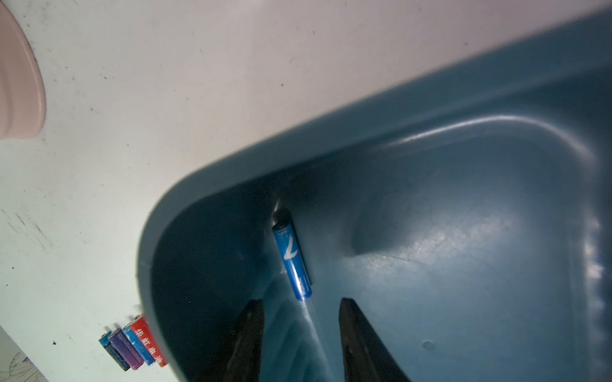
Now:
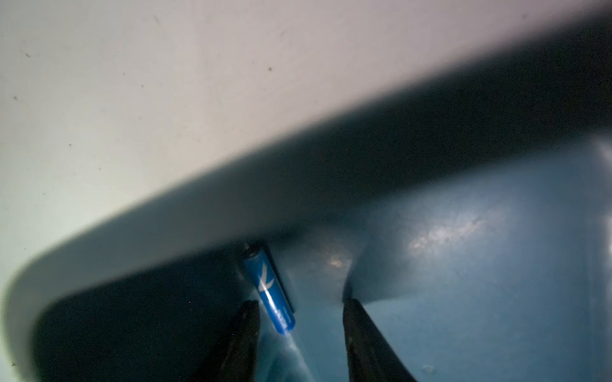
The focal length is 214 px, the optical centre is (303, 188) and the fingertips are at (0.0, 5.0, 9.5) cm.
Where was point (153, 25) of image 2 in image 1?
[200, 56]
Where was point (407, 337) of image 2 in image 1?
[410, 312]
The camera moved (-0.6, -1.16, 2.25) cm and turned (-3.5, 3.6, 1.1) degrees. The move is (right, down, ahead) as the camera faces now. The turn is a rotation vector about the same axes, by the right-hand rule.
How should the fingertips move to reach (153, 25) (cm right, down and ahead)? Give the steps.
Match in image 1: (200, 56)
Lens distortion: small
With the camera's turn undone = (200, 56) rotated by (3.5, -3.6, -1.1) degrees = (175, 35)
Parallax in x = 175 − 153 = 22 px
Pixels from centre = 175 − 303 = -128 px
Depth = (focal length × move right − pixels from centre × move ahead) ÷ parallax = (214 × (-0.6) − (-128) × 2.25) ÷ 22 = (-128.4 − (-288)) ÷ 22 = 159.6 ÷ 22 = 7.3 cm
Right of the camera ≈ -5.1 cm
Down from the camera ≈ -5.2 cm
Offset = (right, down, depth) − fingertips = (-5.1, -5.2, 7.3) − (0.0, 5.0, 9.5) = (-5.1, -10.2, -2.2) cm
Between the fingers? no
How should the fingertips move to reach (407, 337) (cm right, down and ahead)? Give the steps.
Match in image 1: (410, 312)
Lens distortion: small
With the camera's turn undone = (410, 312) rotated by (3.5, -3.6, -1.1) degrees = (393, 290)
Parallax in y = 290 − 337 = -47 px
Pixels from centre = 290 − 188 = 102 px
Depth = (focal length × move down − pixels from centre × move ahead) ÷ parallax = (214 × (-1.16) − 102 × 2.25) ÷ (-47) = (-248.24 − 229.5) ÷ (-47) = -477.74 ÷ (-47) = 10.2 cm
Right of the camera ≈ 4.9 cm
Down from the camera ≈ 6.7 cm
Offset = (right, down, depth) − fingertips = (4.9, 6.7, 10.2) − (0.0, 5.0, 9.5) = (4.9, 1.7, 0.7) cm
Between the fingers? maybe
